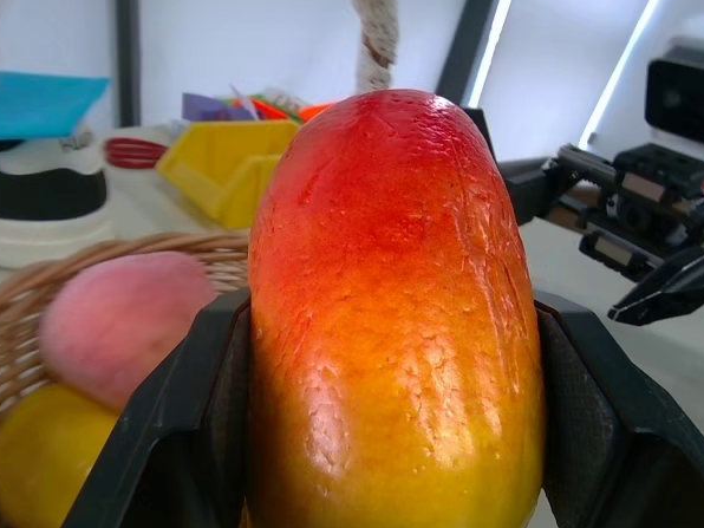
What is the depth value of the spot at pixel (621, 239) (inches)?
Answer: Around 9.2 in.
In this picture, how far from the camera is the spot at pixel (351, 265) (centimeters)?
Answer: Estimated at 7.1 cm.
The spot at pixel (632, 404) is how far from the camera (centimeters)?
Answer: About 6.1 cm from the camera.
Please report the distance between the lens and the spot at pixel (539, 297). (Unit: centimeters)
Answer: Its depth is about 8.6 cm.
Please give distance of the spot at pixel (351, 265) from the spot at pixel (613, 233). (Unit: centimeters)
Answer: About 21.2 cm apart.
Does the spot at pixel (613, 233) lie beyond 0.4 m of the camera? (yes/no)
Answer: No.
